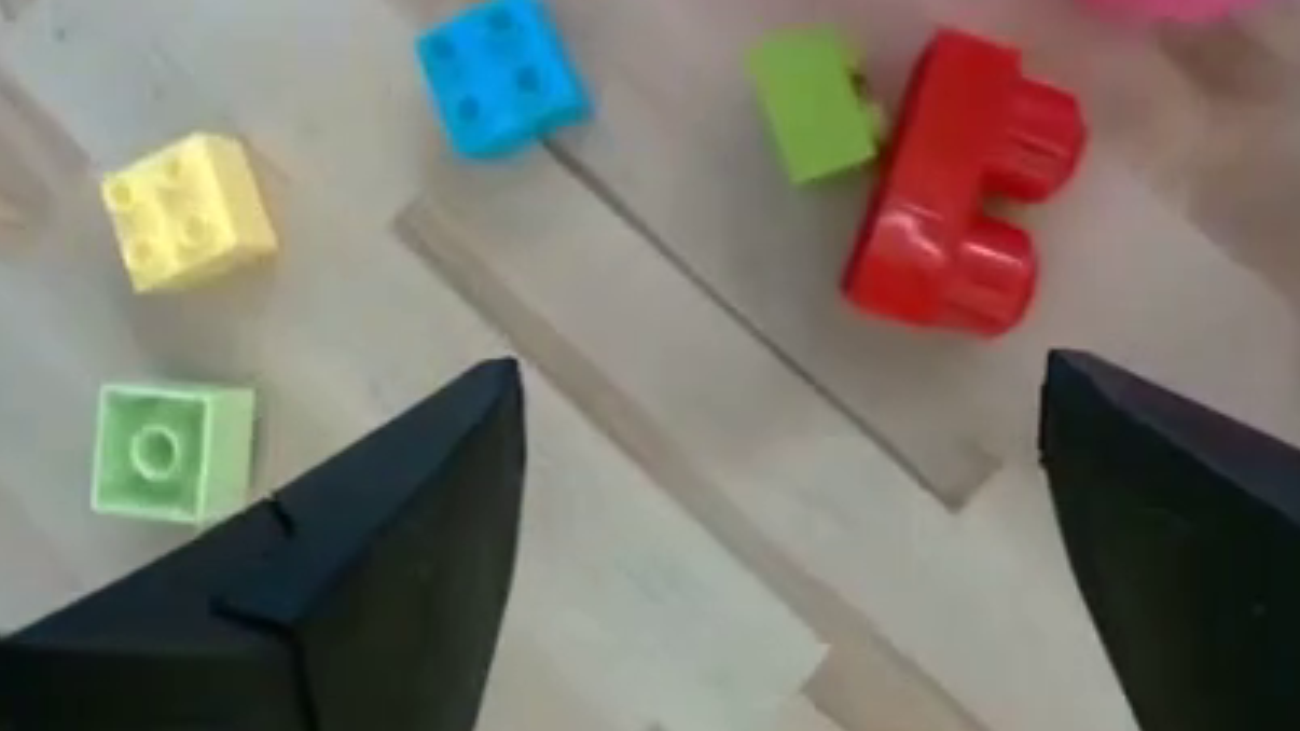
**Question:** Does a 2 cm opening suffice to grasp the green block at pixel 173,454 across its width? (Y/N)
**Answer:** N

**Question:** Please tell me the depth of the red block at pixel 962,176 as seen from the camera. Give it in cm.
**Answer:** 22.2 cm

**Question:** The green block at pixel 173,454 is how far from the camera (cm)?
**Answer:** 26.4 cm

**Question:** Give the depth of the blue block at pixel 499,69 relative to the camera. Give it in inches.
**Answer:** 10.0 in

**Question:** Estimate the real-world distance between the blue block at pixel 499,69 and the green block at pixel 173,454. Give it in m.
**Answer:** 0.127 m

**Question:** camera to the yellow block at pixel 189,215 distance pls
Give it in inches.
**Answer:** 10.5 in

